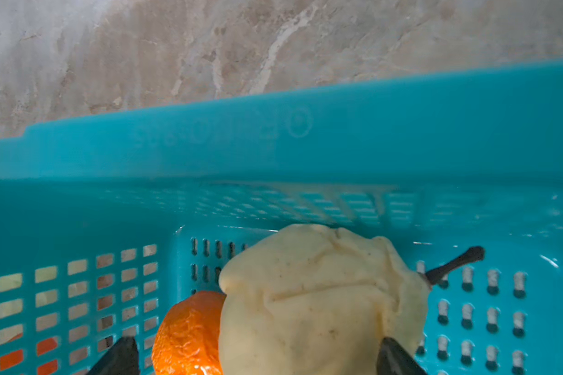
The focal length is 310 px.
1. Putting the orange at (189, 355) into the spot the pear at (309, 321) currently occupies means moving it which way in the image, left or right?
right
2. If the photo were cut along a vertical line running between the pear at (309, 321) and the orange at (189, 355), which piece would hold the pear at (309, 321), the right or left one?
right
